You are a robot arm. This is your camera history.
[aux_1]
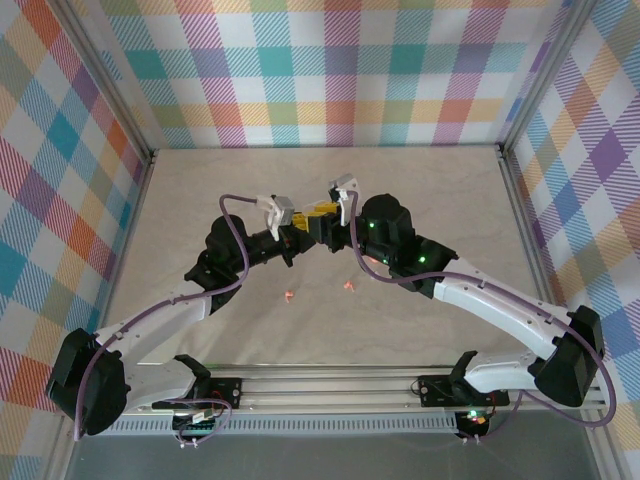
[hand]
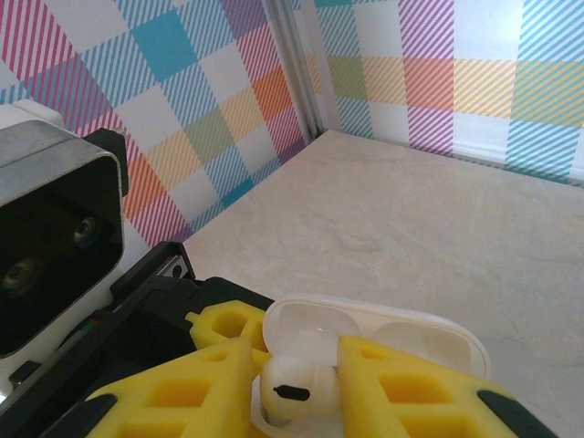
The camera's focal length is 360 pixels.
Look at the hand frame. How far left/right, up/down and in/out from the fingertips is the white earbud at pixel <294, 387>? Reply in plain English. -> Roughly 0.0 centimetres right, 0.1 centimetres down and 0.9 centimetres back.
